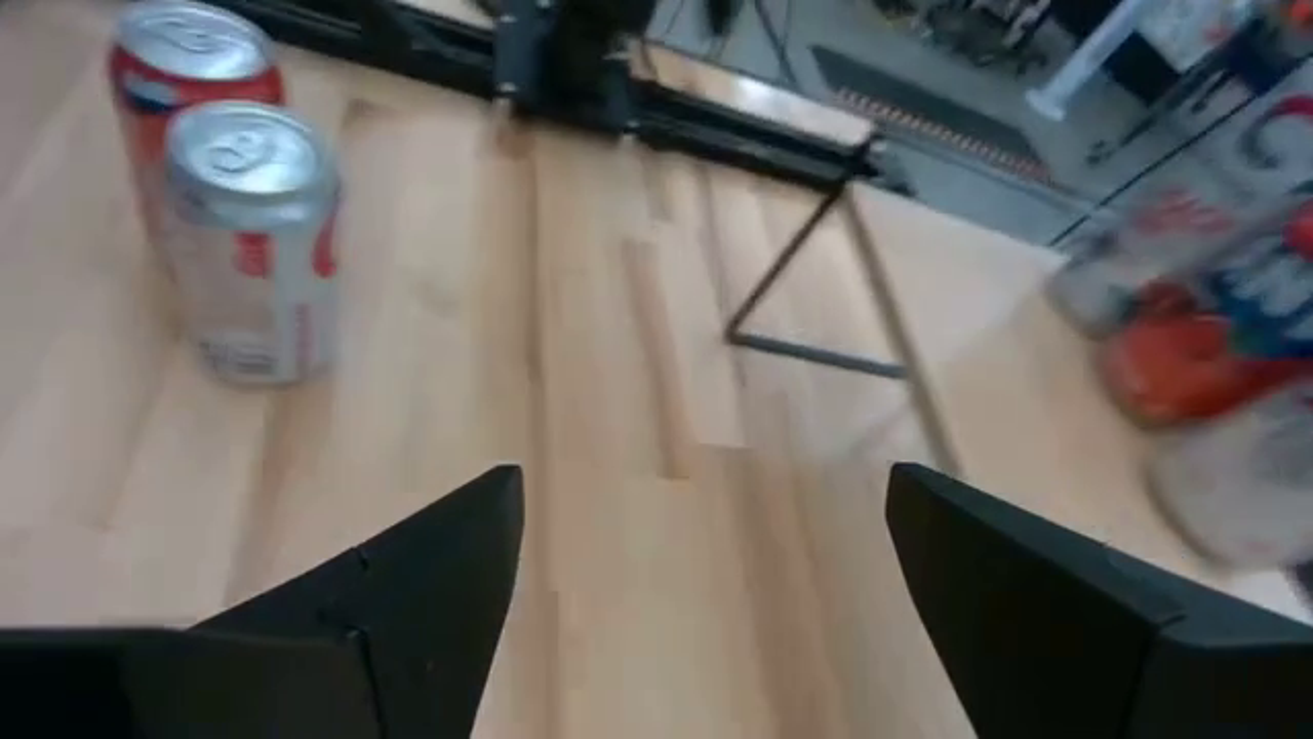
<question>What is the maximum extent of the can located at column 253, row 171 (meters)?</question>
<answer>Approx. 0.128 m</answer>
<question>What is the distance between the camera and the can located at column 253, row 171 (meters)?</question>
<answer>Approx. 0.249 m</answer>
